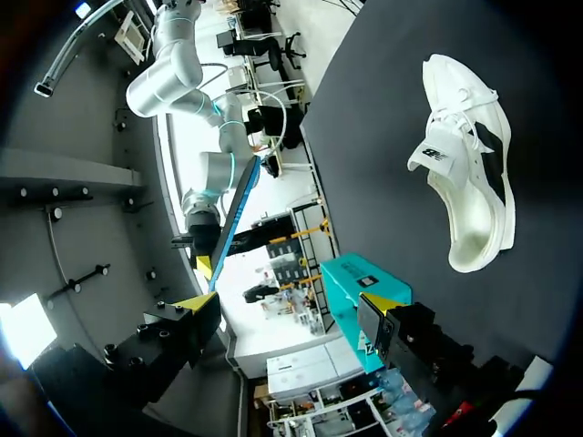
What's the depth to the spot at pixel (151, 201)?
about 8.6ft
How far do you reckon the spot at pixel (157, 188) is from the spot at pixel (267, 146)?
about 6.5ft
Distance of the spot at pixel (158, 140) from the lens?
about 8.2ft
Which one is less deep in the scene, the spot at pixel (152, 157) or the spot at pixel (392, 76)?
the spot at pixel (392, 76)
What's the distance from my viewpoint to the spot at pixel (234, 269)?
about 10.8ft
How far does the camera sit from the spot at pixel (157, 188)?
about 8.6ft
